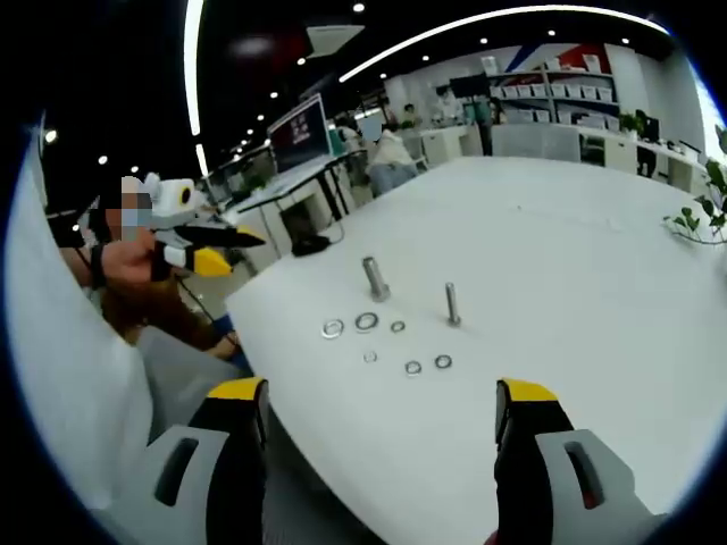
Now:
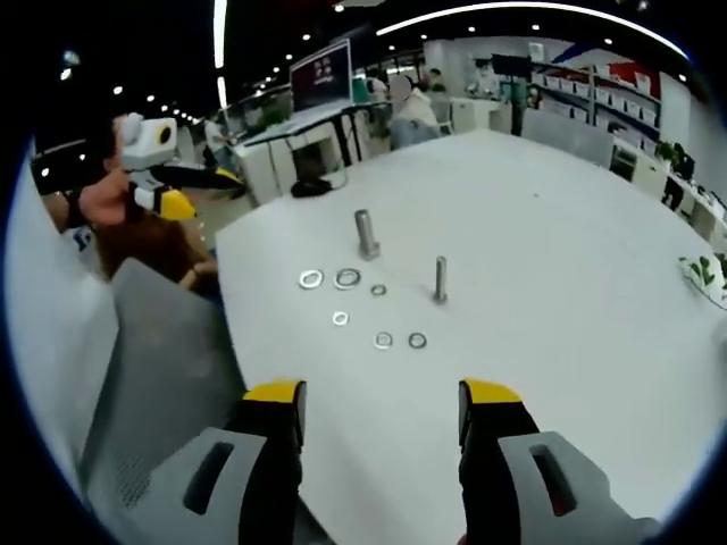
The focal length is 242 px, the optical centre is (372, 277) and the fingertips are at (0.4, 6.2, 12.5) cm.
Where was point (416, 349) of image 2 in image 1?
[443, 369]
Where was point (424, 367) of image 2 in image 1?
[453, 384]
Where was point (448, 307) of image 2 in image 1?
[464, 327]
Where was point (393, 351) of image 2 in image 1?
[422, 376]
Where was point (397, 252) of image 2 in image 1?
[406, 288]
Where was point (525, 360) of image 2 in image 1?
[544, 356]
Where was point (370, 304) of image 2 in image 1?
[393, 340]
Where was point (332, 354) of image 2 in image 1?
[367, 390]
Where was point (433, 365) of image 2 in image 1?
[461, 380]
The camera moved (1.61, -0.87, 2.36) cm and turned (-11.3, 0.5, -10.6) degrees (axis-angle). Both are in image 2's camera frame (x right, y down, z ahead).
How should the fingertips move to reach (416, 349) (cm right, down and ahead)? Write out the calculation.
Match in image 1: (443, 369)
Lens distortion: too large to triangulate
Depth ≈ 22.6 cm
Right of the camera ≈ 4.3 cm
Down from the camera ≈ 7.0 cm
Offset = (right, down, depth) - fingertips = (4.3, 7.0, 22.6) - (0.4, 6.2, 12.5) = (3.9, 0.8, 10.1) cm
Between the fingers? no
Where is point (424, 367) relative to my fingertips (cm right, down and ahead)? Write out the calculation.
Match in image 1: (453, 384)
Lens distortion: too large to triangulate
Depth ≈ 21.1 cm
Right of the camera ≈ 4.8 cm
Down from the camera ≈ 8.4 cm
Offset = (right, down, depth) - fingertips = (4.8, 8.4, 21.1) - (0.4, 6.2, 12.5) = (4.4, 2.2, 8.6) cm
Between the fingers? no
